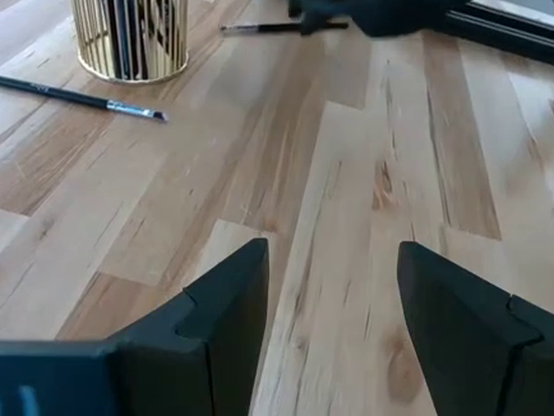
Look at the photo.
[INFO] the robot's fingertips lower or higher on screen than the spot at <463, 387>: higher
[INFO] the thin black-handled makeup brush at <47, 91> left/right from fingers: 0.180m left
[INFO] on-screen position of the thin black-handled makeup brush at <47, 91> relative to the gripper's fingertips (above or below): above
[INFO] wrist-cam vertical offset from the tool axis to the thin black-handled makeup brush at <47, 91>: 0.024m up
